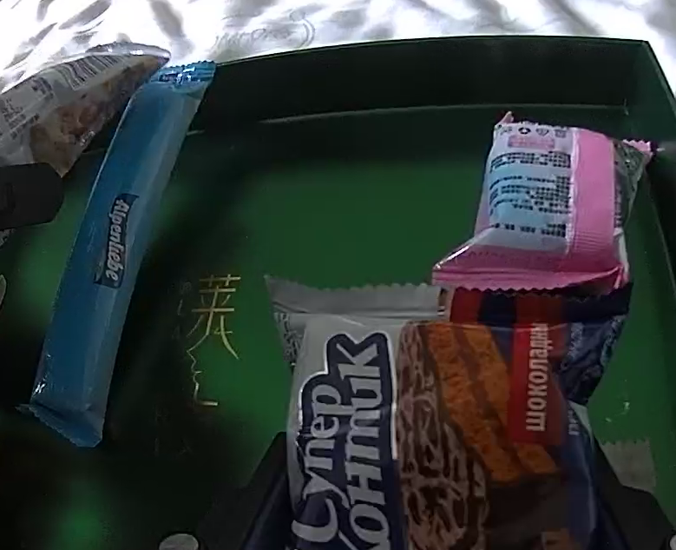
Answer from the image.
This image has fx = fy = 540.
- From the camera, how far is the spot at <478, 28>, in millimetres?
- 210 mm
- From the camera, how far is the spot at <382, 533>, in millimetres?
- 77 mm
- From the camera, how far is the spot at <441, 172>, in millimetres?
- 176 mm
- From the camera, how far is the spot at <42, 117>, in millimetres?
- 145 mm
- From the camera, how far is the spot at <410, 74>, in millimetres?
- 183 mm
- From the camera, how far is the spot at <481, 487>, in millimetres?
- 76 mm
